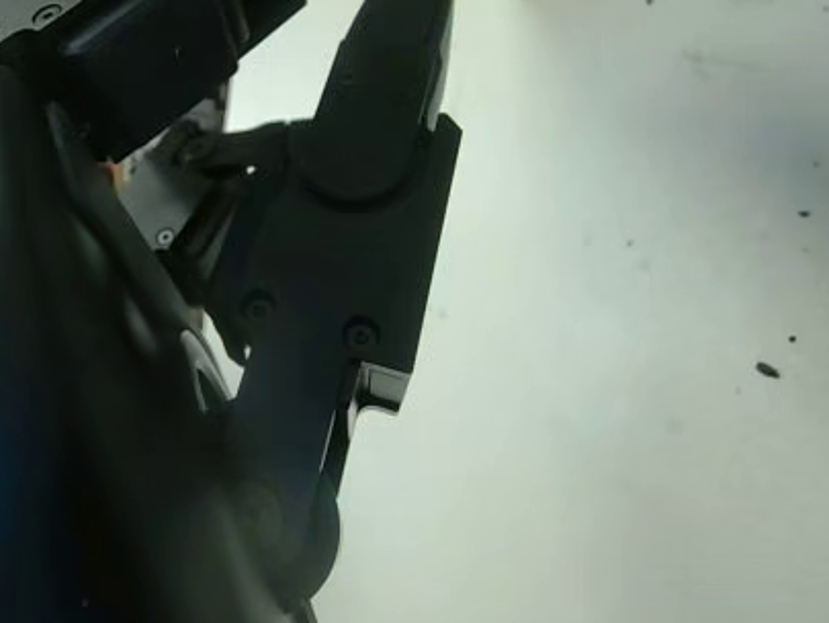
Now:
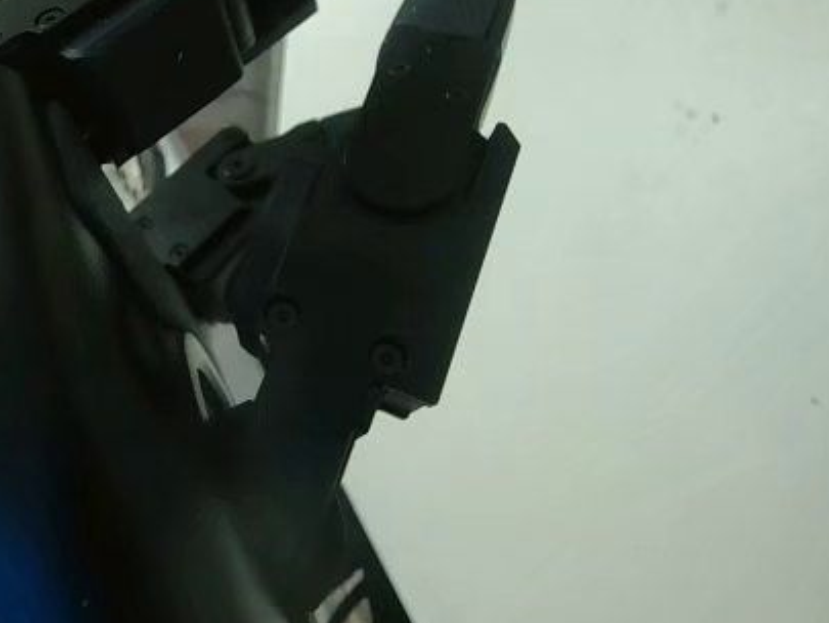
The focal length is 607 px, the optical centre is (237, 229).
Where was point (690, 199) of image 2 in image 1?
[392, 420]
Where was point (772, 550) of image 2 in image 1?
out of view
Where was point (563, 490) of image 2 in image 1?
out of view
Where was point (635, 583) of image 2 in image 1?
out of view
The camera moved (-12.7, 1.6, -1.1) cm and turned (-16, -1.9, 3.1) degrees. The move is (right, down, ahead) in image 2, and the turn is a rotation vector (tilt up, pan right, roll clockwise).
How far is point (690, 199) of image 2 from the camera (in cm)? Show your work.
In image 1: (392, 420)
Lens distortion: small
Corrected for the turn = (392, 420) rotated by (16, 1.9, -3.1) degrees = (412, 237)
Disparity in x = 412 − 690 = -278 px
Pixels from centre = 412 − 237 = 175 px
Depth = (focal length × move right − pixels from centre × move ahead) / disparity = (607 × (-12.7) − 175 × (-1.1)) / (-278) = (-7708.9 − (-192.5)) / (-278) = -7516.4 / (-278) = 27.0 cm
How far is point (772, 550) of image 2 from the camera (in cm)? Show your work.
In image 1: out of view, so can't triangulate
Depth ≈ 26.0 cm
